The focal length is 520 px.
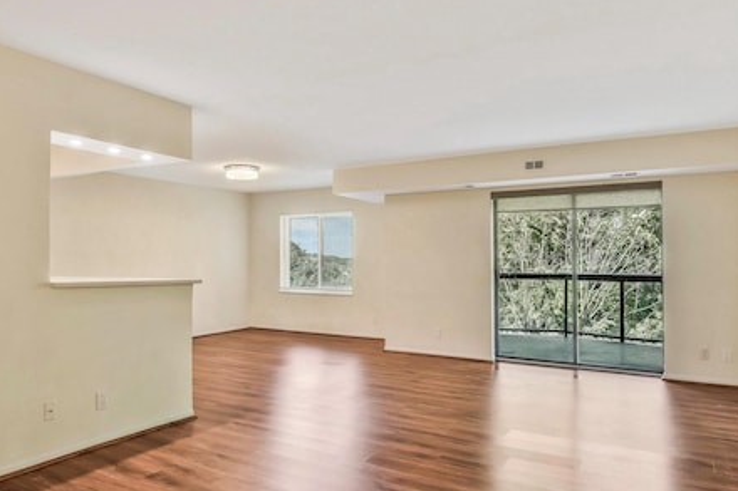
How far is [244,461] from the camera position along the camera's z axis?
308 cm

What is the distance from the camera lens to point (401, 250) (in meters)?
7.09

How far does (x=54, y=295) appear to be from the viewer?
307 centimetres

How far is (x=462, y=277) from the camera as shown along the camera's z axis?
21.9 feet

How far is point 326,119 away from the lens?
4443mm

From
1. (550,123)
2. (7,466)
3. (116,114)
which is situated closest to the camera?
(7,466)

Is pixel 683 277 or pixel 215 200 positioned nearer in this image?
pixel 683 277

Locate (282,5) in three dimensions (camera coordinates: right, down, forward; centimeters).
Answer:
(-41, -113, 245)

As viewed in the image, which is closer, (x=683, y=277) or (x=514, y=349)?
(x=683, y=277)

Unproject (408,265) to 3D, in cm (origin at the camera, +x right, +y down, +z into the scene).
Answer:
(52, 28, 704)

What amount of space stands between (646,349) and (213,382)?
490cm

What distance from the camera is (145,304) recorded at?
144 inches

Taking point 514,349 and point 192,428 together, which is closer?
point 192,428

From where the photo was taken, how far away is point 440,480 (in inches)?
113

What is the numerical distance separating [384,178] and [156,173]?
3220mm

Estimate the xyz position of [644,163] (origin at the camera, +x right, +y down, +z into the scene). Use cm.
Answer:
(263, -78, 513)

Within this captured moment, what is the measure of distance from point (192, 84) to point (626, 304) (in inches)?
204

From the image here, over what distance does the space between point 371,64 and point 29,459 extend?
3.11 m

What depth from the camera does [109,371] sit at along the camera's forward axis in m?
3.39

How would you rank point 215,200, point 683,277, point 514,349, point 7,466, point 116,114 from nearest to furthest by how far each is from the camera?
point 7,466 → point 116,114 → point 683,277 → point 514,349 → point 215,200

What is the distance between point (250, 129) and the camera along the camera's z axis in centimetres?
473

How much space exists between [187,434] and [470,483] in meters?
1.97

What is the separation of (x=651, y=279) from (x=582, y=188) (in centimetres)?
124
